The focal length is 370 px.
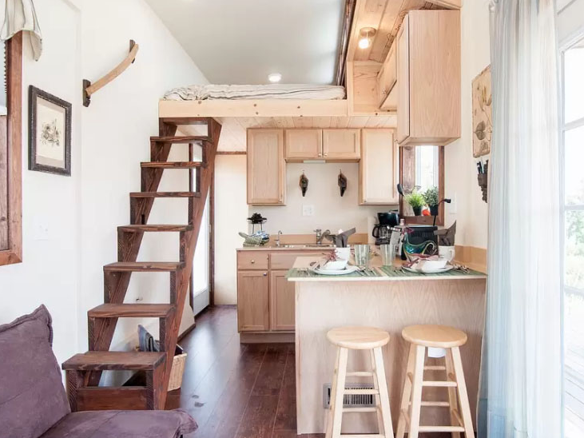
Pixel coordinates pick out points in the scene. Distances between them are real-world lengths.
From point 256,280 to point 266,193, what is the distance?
3.23ft

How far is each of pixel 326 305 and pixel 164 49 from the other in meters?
2.66

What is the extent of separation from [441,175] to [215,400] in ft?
7.44

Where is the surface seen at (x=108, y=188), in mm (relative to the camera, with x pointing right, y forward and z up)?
(-1190, 2471, 200)

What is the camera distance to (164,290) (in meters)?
3.32

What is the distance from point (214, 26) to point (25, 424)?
3.08m

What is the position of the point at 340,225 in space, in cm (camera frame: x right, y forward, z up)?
(59, 434, -8)

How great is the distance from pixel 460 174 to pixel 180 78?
2735 millimetres

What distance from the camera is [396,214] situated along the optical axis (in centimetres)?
383

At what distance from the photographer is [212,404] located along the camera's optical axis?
2.40 metres

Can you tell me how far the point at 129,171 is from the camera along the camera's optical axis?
2740 mm

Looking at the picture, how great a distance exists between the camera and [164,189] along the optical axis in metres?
3.38

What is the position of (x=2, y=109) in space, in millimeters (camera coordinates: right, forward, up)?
(-1236, 1659, 468)

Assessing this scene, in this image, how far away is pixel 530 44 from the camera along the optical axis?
1.34 meters

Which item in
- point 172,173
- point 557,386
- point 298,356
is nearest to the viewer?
point 557,386

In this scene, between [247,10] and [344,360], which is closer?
[344,360]

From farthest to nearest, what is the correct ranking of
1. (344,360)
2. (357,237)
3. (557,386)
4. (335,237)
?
(357,237), (335,237), (344,360), (557,386)

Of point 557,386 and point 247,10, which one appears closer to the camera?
point 557,386

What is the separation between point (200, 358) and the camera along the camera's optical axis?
3273 mm

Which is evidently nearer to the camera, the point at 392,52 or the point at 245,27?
the point at 392,52

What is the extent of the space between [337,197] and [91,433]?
342 centimetres

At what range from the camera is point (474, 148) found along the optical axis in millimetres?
2079

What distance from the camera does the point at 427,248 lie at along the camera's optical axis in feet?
7.60
